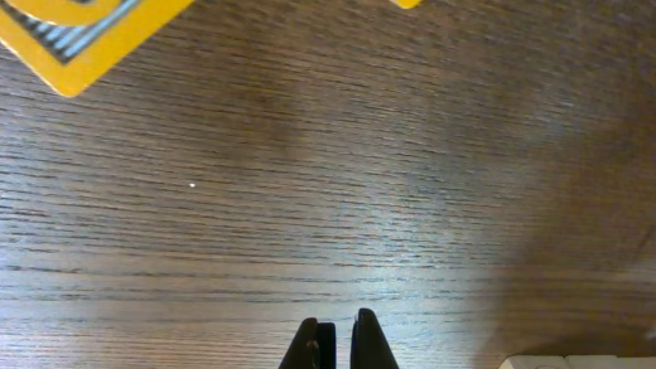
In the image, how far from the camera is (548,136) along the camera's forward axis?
11.5cm

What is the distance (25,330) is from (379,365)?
117mm

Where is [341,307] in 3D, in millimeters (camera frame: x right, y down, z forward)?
(5, 43, 141)

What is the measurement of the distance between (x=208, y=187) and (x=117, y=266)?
3.8 centimetres

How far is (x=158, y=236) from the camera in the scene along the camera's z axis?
11.3 centimetres

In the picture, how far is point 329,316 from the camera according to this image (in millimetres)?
143

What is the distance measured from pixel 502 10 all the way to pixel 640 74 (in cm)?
4.7

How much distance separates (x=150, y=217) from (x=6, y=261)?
42 mm

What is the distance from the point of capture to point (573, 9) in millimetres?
96

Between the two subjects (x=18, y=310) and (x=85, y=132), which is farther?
(x=18, y=310)

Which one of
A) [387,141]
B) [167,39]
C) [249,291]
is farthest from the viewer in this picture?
[249,291]

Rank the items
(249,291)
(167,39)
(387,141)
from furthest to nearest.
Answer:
1. (249,291)
2. (387,141)
3. (167,39)

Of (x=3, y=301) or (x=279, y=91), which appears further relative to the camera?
(x=3, y=301)

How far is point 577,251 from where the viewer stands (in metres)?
0.14

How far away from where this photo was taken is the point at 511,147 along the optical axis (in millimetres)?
115

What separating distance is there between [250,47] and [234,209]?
0.145 ft

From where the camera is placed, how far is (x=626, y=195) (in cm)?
13.2

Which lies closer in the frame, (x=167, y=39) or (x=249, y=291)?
(x=167, y=39)

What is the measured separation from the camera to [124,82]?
9.0 cm

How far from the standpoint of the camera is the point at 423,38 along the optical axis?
9.5cm

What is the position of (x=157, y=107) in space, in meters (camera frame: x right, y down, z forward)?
(-0.039, -0.018, 0.094)

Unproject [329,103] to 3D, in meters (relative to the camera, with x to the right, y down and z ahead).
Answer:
(0.000, -0.020, 0.100)
